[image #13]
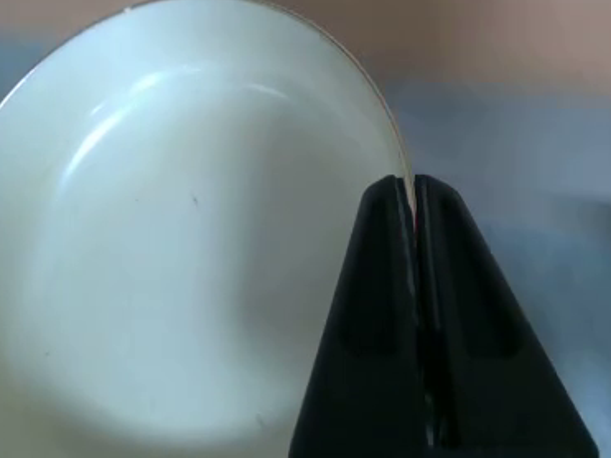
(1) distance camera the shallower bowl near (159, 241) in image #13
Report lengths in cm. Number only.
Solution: 17.4
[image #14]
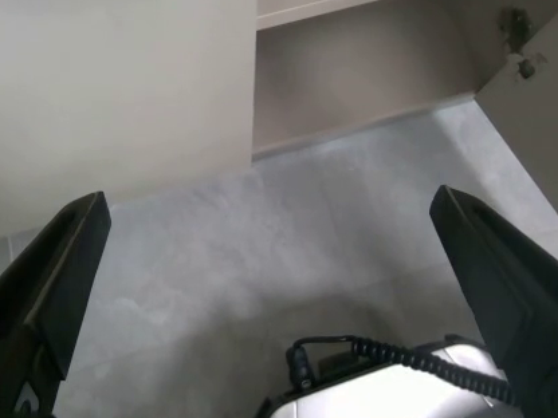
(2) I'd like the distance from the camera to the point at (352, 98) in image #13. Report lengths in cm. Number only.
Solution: 14.5
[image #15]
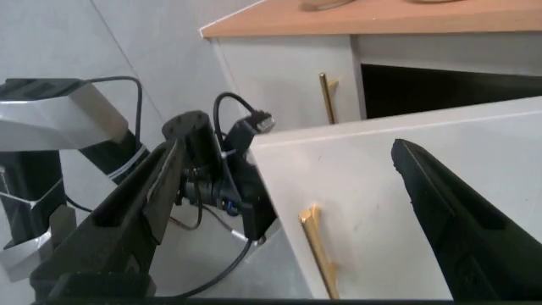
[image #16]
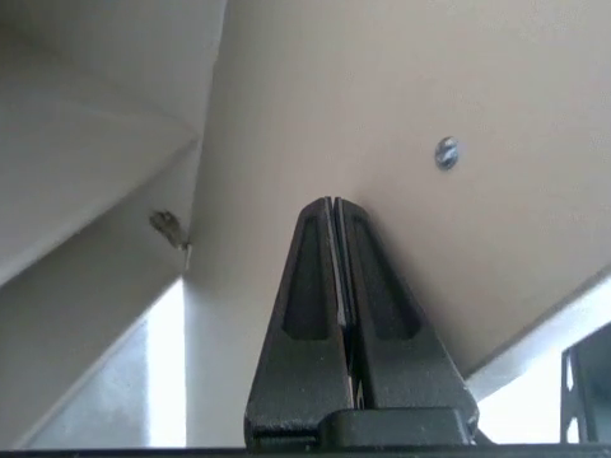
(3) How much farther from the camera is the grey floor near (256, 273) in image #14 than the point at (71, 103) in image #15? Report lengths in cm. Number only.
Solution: 41.2
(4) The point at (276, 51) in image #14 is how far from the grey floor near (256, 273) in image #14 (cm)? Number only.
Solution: 35.0
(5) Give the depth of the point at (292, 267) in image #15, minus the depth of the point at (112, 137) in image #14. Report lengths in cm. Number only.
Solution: 50.2
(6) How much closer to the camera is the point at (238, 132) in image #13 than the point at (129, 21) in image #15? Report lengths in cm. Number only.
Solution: 42.0
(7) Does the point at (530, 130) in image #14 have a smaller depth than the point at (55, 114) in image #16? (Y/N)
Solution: N
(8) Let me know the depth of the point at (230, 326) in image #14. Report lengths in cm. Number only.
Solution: 70.0
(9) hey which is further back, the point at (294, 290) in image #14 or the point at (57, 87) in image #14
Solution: point at (294, 290) in image #14
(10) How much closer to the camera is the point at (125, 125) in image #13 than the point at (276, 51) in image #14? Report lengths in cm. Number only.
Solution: 48.7
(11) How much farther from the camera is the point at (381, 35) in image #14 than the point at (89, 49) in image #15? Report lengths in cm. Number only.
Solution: 12.6
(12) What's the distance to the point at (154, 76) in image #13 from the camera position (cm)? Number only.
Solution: 17.7
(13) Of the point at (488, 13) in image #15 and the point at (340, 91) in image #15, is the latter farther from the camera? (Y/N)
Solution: Y
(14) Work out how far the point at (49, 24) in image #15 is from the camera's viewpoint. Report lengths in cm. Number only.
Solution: 52.2
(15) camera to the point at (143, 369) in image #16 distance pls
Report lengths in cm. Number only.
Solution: 64.4
